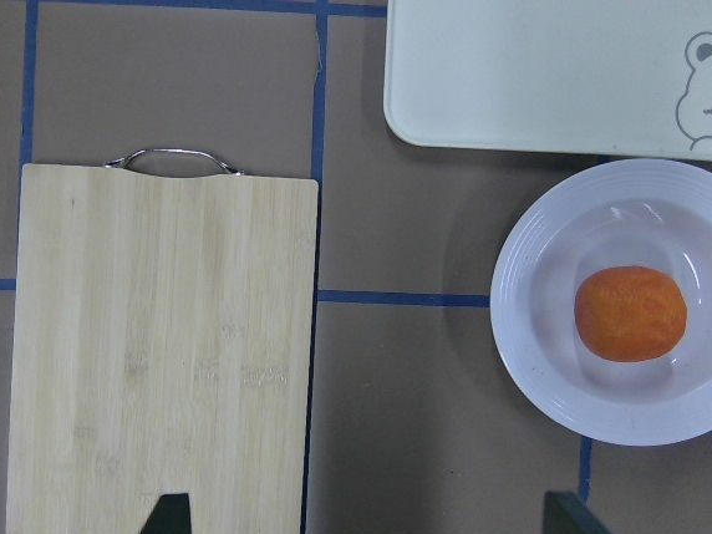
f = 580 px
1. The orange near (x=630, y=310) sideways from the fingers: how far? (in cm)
Right: 22.3 centimetres.
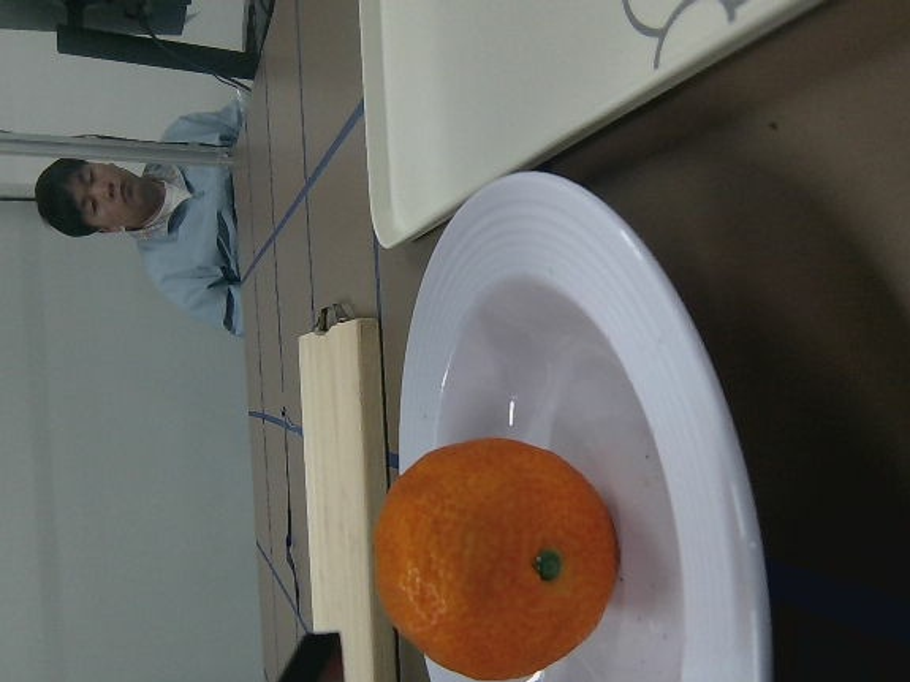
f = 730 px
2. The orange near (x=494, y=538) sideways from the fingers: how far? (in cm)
Left: 1.6 centimetres.
